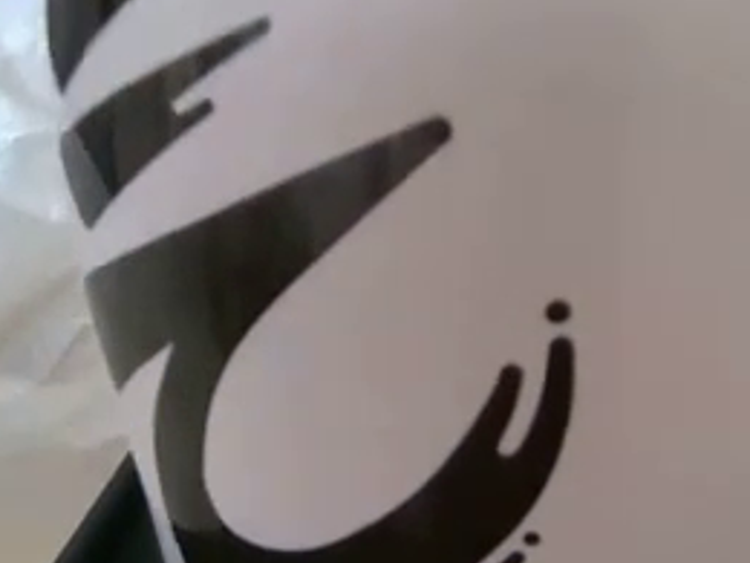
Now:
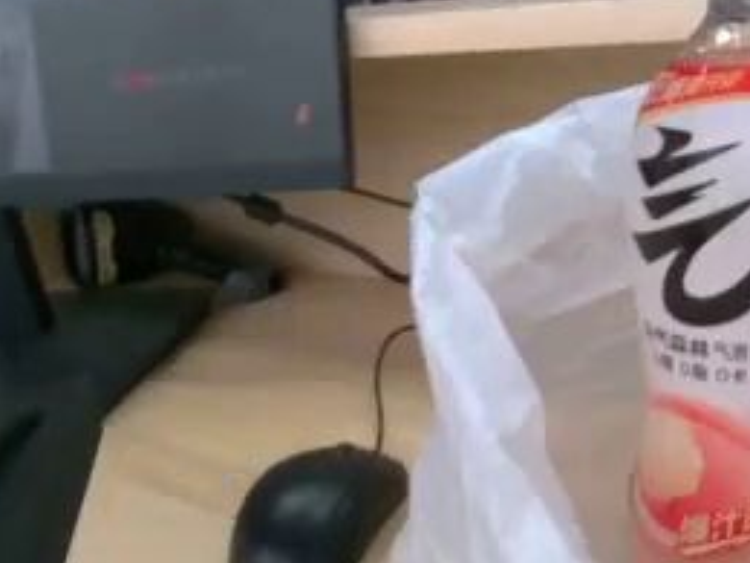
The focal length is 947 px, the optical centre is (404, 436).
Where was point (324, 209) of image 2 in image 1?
out of view
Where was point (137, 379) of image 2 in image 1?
out of view
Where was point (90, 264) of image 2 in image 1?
out of view
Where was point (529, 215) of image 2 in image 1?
out of view
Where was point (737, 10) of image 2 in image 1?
out of view
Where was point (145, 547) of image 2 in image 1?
out of view
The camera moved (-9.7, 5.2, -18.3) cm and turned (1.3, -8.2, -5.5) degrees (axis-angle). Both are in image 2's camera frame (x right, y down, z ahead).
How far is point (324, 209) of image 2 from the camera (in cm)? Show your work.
In image 1: out of view, so can't triangulate
Depth ≈ 63.7 cm
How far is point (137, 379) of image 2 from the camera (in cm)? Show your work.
In image 1: out of view, so can't triangulate
Depth ≈ 54.5 cm
